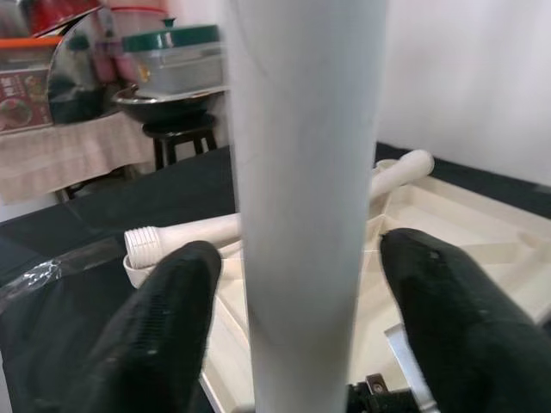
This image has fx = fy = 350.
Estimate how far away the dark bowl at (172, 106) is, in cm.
101.1
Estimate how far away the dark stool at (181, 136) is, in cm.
109.3
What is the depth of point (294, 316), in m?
0.087
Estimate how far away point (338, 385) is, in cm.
10.1
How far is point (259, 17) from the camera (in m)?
0.064
